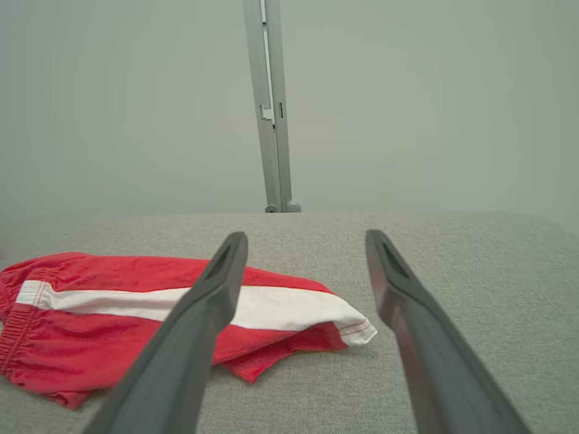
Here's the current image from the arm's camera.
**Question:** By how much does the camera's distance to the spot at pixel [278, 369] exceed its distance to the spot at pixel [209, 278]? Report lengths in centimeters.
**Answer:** 15.2 cm

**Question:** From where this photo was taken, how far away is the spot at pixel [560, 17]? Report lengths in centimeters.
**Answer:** 57.1 cm

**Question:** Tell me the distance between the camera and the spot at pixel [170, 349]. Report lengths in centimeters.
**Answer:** 6.5 cm

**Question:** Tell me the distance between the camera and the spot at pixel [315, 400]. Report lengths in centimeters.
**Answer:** 21.8 cm

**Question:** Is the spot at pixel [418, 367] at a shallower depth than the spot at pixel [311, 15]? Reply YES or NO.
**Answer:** YES

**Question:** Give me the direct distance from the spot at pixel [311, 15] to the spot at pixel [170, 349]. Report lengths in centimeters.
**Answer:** 72.7 cm

